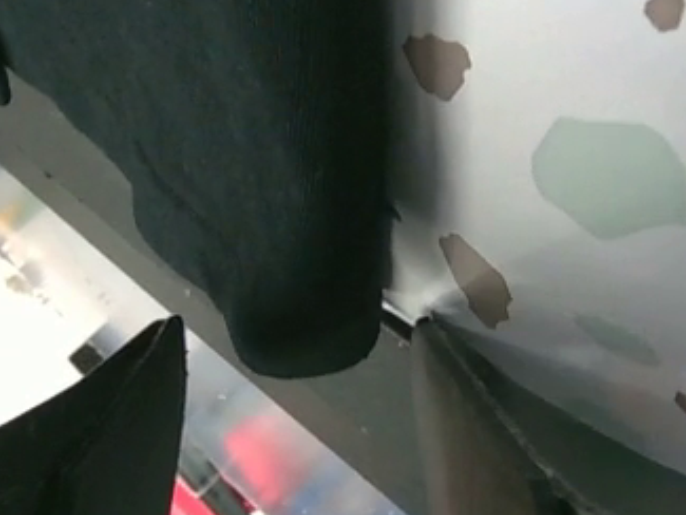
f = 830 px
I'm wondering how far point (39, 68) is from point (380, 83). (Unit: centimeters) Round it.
Looks like 11 centimeters.
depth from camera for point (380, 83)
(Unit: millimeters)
I'd estimate 100 millimeters.
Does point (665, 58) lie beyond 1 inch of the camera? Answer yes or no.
yes
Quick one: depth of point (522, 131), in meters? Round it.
Depth: 0.09 meters.
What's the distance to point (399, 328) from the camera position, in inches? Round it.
About 6 inches from the camera.
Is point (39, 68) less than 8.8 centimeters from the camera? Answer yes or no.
no
